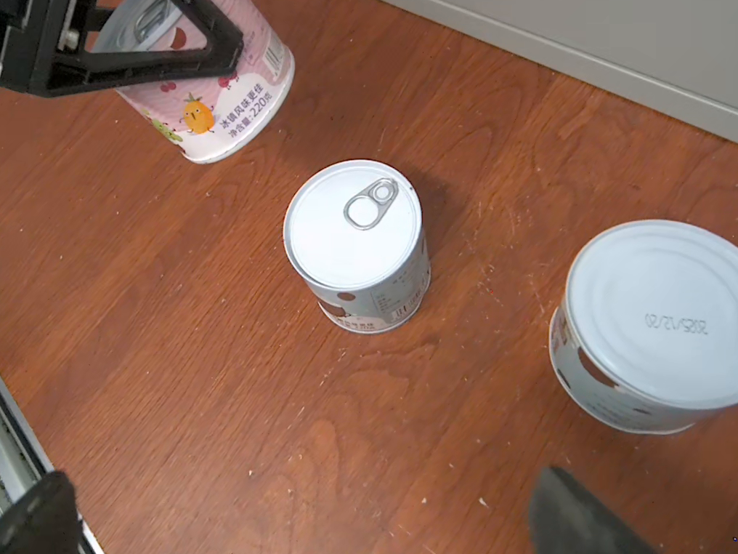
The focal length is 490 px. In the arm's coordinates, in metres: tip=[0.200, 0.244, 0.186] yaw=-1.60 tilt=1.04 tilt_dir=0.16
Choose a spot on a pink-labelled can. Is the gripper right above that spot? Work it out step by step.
Pink-labelled can: pixel (215, 108)
Where the gripper would land: (406, 516)
Error right in the picture ≈ -0.051 m
Error up in the picture ≈ 0.146 m
Picture right, in the arm's axes = (cos(yaw), sin(yaw)) = (cos(-1.60), sin(-1.60)) = (-0.029, -1.000)
Picture up, in the arm's axes = (-sin(yaw), cos(yaw)) = (1.000, -0.029)
Move = error right * picture right + error up * picture up = -0.051 * (-0.029, -1.000) + 0.146 * (1.000, -0.029) = (0.147, 0.047) m
New position = tip + move = (0.200, 0.244) + (0.147, 0.047) = (0.347, 0.291) m
Distance to move = sqrt(0.147^2 + 0.047^2) = 0.154 m
Lined up (within 0.02 m)? 0.154 >= 0.02, so no
